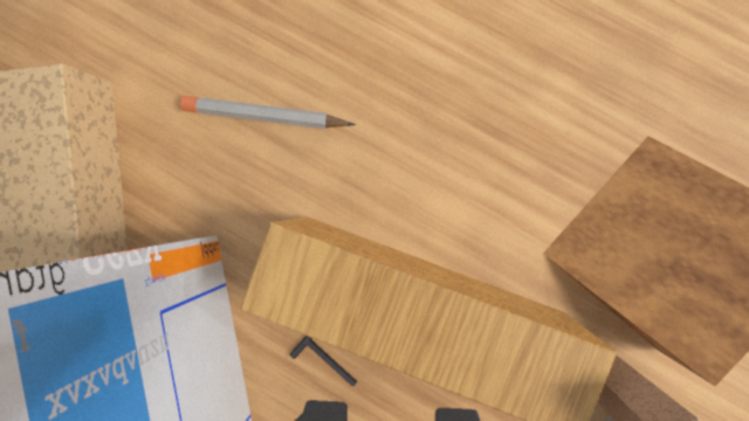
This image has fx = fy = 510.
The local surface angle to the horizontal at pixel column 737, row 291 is 34 deg.
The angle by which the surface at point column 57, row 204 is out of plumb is 90 deg.
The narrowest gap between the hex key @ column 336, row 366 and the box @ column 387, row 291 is 23mm.
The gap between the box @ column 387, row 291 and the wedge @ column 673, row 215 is 16mm.
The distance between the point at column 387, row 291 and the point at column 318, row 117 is 111mm.
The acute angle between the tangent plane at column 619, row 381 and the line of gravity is 0 deg.
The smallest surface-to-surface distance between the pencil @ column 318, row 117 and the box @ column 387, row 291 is 48mm.
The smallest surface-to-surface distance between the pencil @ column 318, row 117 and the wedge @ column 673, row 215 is 120mm.
